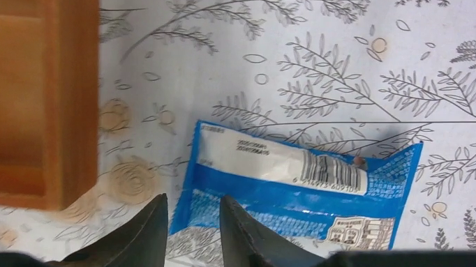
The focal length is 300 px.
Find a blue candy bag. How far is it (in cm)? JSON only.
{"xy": [306, 192], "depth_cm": 14.8}
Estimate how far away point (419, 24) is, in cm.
15.1
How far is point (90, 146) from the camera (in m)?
0.159
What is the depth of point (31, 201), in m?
0.130
